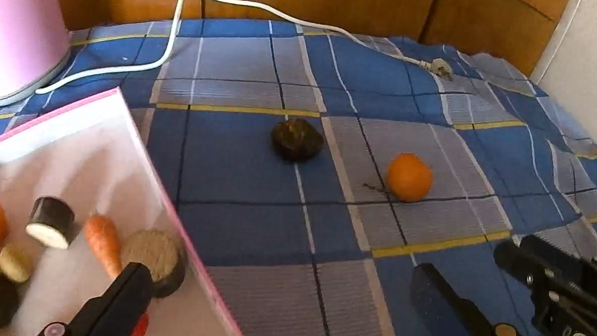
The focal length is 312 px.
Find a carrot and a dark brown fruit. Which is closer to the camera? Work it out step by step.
Carrot: at (105, 243), depth ≈ 16.8 cm
Dark brown fruit: at (297, 138), depth ≈ 25.7 cm
Compare the depths: 16.8 < 25.7
Closer to the camera: carrot
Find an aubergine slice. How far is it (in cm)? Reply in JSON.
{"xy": [51, 222], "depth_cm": 15.9}
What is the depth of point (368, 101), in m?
0.344
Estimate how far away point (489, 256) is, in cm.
22.7
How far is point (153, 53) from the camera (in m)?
0.344
